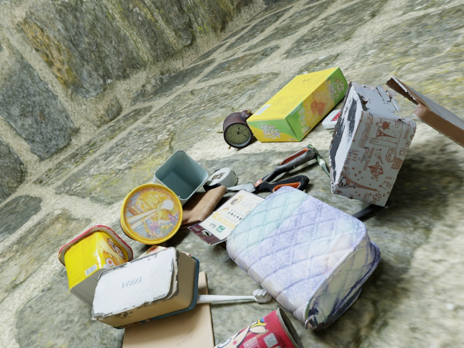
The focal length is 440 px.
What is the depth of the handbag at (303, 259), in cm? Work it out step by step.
Edge pixels: (257, 204), (357, 298)
True size ~ 17.6 cm
Apparent size = sqrt((357 - 257)**2 + (298 - 204)**2) = 137 px
Depth = focal length * true size / apparent size = 440 * 17.6 / 137 = 56.5 cm
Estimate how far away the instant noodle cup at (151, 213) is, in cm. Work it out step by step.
Edge pixels: (120, 213), (182, 213)
True size ~ 12.8 cm
Apparent size = 182 - 120 = 62 px
Depth = focal length * true size / apparent size = 440 * 12.8 / 62 = 90.8 cm
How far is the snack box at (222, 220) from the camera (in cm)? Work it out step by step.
Edge pixels: (201, 238), (260, 196)
True size ~ 12.6 cm
Apparent size = sqrt((260 - 201)**2 + (238 - 196)**2) = 72 px
Depth = focal length * true size / apparent size = 440 * 12.6 / 72 = 77.0 cm
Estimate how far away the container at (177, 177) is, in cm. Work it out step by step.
Edge pixels: (163, 163), (195, 192)
True size ~ 9.7 cm
Apparent size = sqrt((195 - 163)**2 + (192 - 163)**2) = 43 px
Depth = focal length * true size / apparent size = 440 * 9.7 / 43 = 99.3 cm
